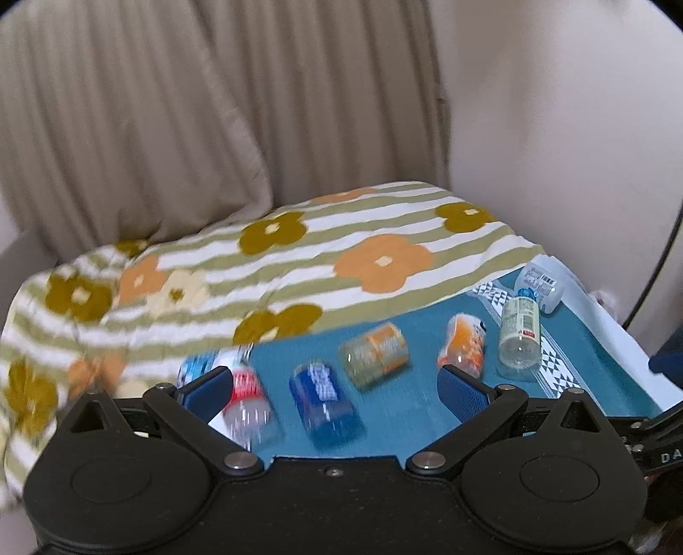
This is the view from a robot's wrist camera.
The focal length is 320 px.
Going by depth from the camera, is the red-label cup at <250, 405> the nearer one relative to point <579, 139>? yes
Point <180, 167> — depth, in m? 1.192 m.
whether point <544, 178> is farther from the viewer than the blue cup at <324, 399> yes
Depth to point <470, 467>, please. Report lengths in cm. About 5.6 cm.
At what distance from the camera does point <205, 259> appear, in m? It's about 1.106 m away.
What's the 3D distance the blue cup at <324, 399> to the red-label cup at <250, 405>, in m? That's roughly 0.091 m.
